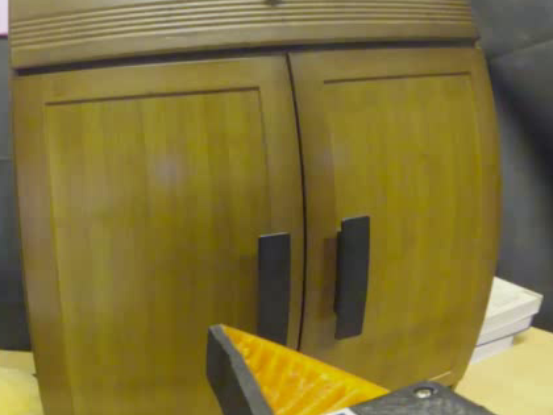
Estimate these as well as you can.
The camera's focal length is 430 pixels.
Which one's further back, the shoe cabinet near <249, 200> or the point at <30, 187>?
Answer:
shoe cabinet near <249, 200>
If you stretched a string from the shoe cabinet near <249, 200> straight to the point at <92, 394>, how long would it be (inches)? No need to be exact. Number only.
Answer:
9
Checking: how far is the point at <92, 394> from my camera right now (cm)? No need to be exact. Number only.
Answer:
31
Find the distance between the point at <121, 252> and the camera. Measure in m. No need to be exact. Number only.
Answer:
0.30
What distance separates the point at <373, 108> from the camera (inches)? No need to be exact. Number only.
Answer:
14
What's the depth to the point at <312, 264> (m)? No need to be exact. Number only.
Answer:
0.35
